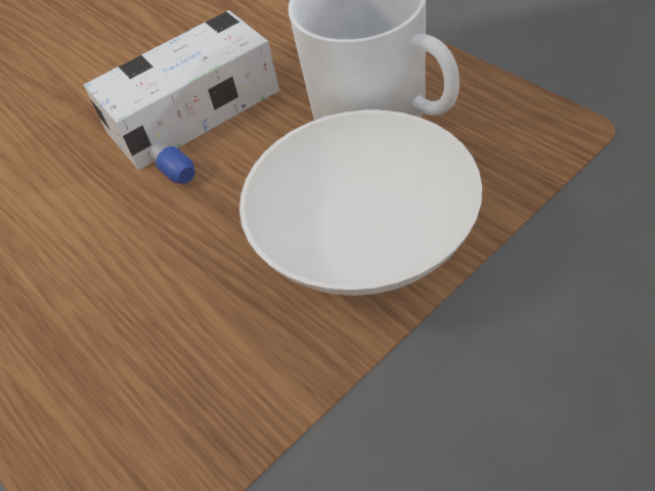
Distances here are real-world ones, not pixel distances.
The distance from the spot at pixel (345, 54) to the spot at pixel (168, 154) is 6 inches.
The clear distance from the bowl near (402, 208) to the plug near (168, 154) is 3 inches.
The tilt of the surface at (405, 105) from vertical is 2°.
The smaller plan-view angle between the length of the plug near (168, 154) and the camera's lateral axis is 49°.
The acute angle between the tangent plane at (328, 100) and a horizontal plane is 88°.
